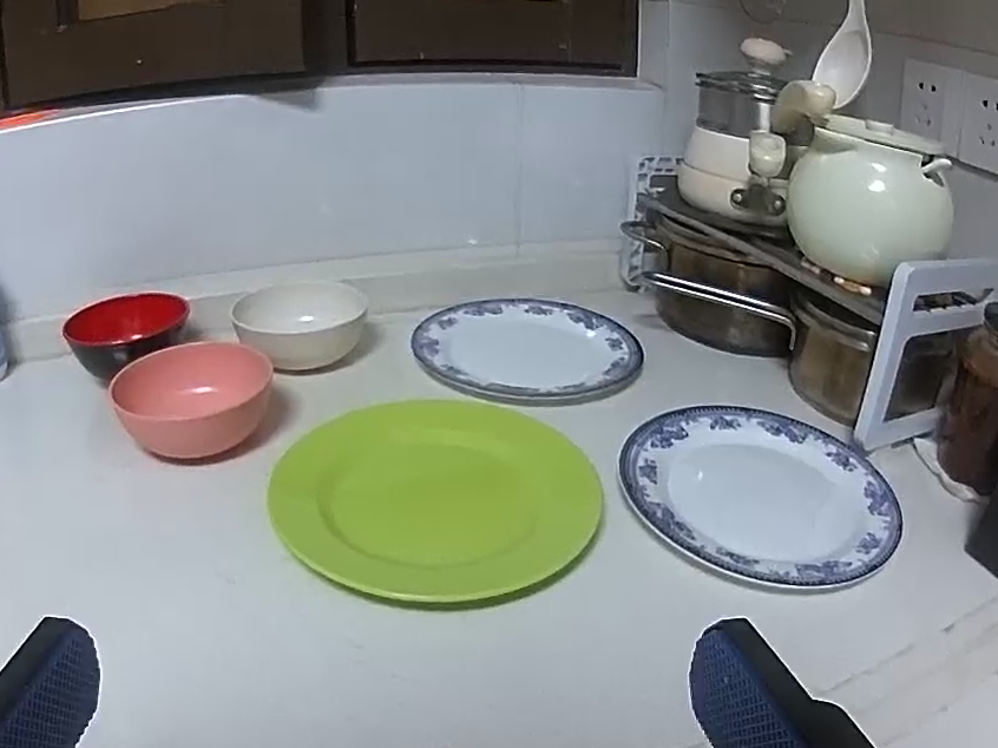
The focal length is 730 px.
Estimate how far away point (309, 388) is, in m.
0.64
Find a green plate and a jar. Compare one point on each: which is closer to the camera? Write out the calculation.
Green plate: at (439, 503), depth ≈ 47.9 cm
Jar: at (983, 412), depth ≈ 43.4 cm
Compare the depths: 43.4 < 47.9
Closer to the camera: jar
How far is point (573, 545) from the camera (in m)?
0.42
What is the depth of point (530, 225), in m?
0.79
